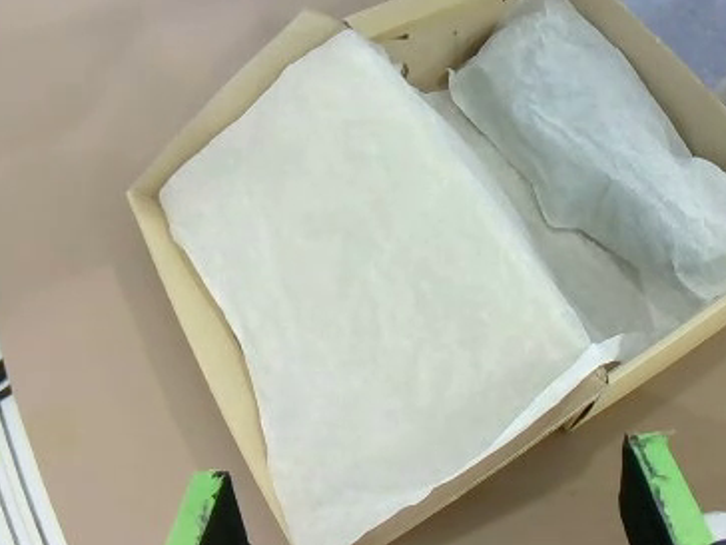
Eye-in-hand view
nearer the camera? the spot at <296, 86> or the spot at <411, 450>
spot at <411, 450>
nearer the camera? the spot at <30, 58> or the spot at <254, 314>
spot at <254, 314>
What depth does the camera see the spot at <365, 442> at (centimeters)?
47.1
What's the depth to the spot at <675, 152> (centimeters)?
49.3
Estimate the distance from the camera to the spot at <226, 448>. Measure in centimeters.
51.3
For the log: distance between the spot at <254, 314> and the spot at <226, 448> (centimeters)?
10.2
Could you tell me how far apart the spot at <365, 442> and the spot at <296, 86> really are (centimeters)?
26.3
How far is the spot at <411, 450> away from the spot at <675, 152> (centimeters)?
28.6
